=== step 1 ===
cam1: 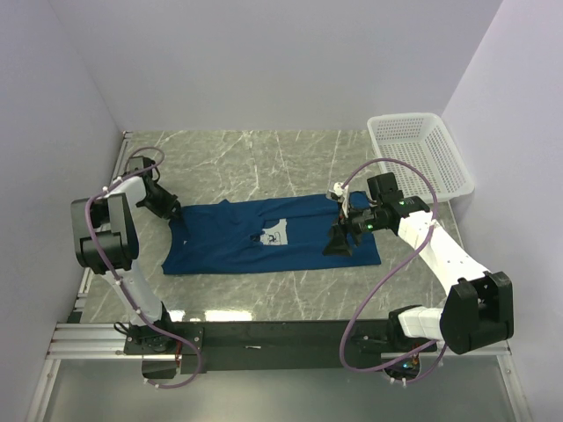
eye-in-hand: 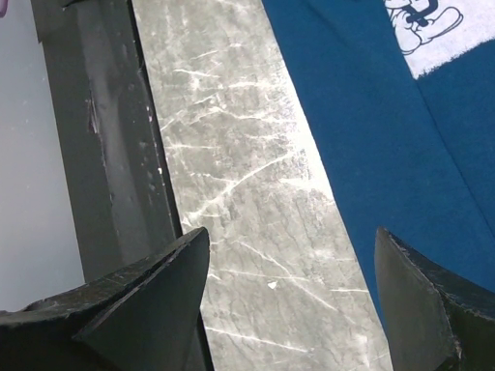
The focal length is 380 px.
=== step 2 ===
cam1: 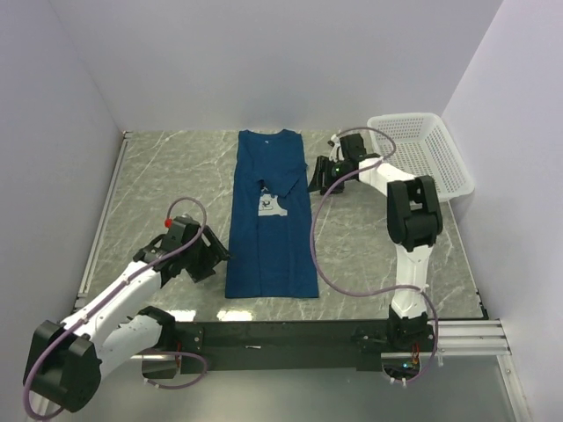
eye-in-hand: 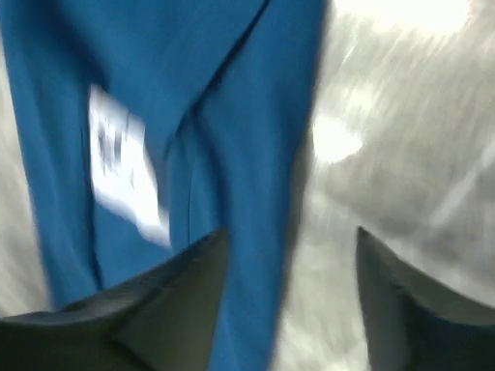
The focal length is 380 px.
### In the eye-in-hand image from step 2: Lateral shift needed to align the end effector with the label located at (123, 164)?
11.0 cm to the left

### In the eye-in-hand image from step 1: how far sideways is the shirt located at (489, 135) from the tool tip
12.7 cm to the right

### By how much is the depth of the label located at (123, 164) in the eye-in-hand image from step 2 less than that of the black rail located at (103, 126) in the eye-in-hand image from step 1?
13.5 cm

